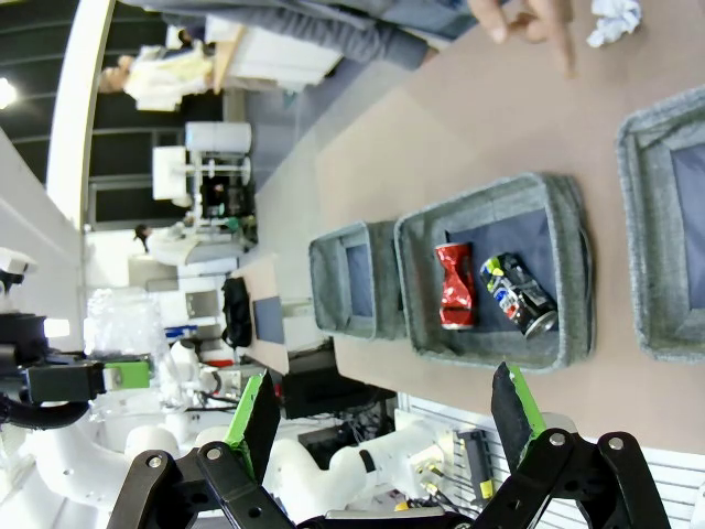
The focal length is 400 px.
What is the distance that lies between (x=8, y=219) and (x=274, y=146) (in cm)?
291.8

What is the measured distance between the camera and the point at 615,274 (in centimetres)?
38.3

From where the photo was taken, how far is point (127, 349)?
1.002 ft

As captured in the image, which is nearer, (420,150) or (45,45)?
(420,150)

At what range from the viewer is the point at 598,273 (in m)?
0.402

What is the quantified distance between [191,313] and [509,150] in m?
6.280

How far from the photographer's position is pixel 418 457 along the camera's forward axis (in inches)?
34.38

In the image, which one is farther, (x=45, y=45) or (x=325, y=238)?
(x=45, y=45)

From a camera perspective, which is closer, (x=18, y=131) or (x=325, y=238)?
(x=325, y=238)

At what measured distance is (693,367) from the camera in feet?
0.964

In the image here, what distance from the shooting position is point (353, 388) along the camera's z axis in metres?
2.089

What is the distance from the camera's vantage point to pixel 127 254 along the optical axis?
219.25 inches

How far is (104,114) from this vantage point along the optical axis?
498.8 cm

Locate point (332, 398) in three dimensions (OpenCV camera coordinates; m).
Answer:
(-0.089, 0.629, 2.000)

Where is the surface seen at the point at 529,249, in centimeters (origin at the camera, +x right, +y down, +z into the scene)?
(23.3, -3.3, 48.9)

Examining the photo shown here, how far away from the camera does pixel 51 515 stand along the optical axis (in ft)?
6.753

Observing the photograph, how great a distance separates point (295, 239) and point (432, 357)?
3350 millimetres

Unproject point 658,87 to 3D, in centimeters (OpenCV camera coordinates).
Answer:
(32.2, -19.5, 29.8)

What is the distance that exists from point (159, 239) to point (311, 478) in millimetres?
5391

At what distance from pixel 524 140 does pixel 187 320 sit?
249.24 inches

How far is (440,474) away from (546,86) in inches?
32.83

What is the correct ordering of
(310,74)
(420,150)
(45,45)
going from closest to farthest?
(420,150) < (310,74) < (45,45)

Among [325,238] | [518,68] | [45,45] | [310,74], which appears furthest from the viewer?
[45,45]
